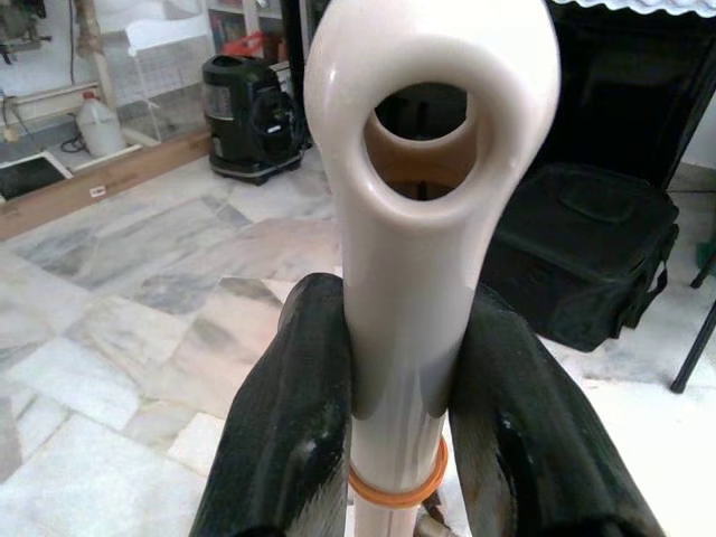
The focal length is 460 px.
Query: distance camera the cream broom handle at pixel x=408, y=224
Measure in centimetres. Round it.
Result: 6 centimetres
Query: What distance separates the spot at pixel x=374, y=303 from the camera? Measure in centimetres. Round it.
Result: 7 centimetres
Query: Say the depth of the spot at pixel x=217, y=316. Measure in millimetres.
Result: 1120 millimetres
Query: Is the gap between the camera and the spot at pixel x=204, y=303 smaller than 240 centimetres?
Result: yes
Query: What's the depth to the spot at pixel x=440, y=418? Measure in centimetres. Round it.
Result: 9 centimetres
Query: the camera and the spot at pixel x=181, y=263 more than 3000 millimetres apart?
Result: no
